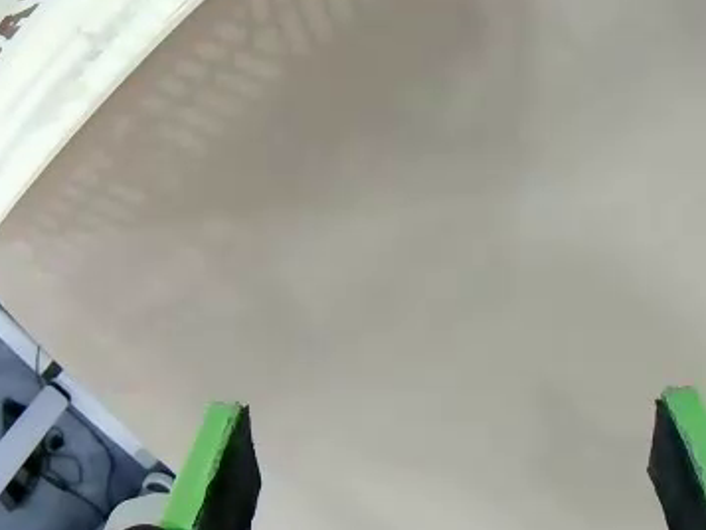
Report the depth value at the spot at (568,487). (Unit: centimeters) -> 34.7
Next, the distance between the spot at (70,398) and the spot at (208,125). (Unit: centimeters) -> 129.1
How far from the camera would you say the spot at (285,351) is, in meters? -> 0.335
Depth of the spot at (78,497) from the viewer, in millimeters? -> 1578
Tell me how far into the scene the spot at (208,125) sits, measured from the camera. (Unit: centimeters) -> 29.8
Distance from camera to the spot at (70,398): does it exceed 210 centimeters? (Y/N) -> N.
